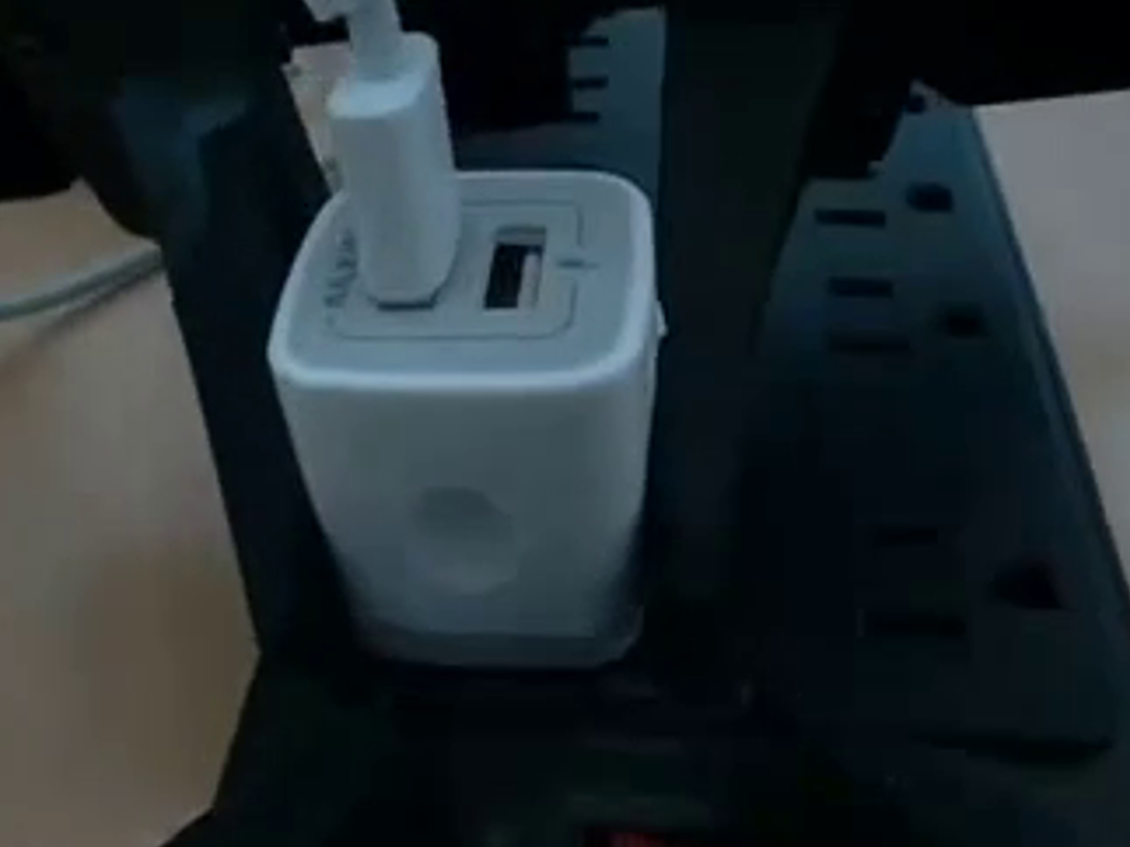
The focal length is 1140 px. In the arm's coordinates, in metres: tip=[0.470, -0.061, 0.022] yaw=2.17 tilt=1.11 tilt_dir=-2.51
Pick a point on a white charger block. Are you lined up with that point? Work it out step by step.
White charger block: at (463, 404)
Going straight down, the gripper lands at: (584, 736)
Gap right in the image ≈ -0.009 m
Gap up in the image ≈ 0.006 m
Image right, in the arm's axes = (cos(yaw), sin(yaw)) = (cos(2.17), sin(2.17)) = (-0.564, 0.826)
Image up, in the arm's axes = (-sin(yaw), cos(yaw)) = (-0.826, -0.564)
Move = gap right * image right + gap up * image up = -0.009 * (-0.564, 0.826) + 0.006 * (-0.826, -0.564) = (0.000, -0.011) m
New position = tip + move = (0.470, -0.061) + (0.000, -0.011) = (0.470, -0.072) m
Length of the move = sqrt(0.000^2 + (-0.011)^2) = 0.011 m
Lined up (within 0.02 m)? 0.011 < 0.02, so yes
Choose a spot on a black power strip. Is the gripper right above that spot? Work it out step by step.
Black power strip: at (935, 435)
Going straight down, the gripper lands at: (584, 736)
Gap right in the image ≈ 0.042 m
Gap up in the image ≈ 0.037 m
Image right, in the arm's axes = (cos(yaw), sin(yaw)) = (cos(2.17), sin(2.17)) = (-0.564, 0.826)
Image up, in the arm's axes = (-sin(yaw), cos(yaw)) = (-0.826, -0.564)
Move = gap right * image right + gap up * image up = 0.042 * (-0.564, 0.826) + 0.037 * (-0.826, -0.564) = (-0.054, 0.014) m
New position = tip + move = (0.470, -0.061) + (-0.054, 0.014) = (0.416, -0.047) m
Length of the move = sqrt((-0.054)^2 + 0.014^2) = 0.056 m
Lined up (within 0.02 m)? 0.056 >= 0.02, so no
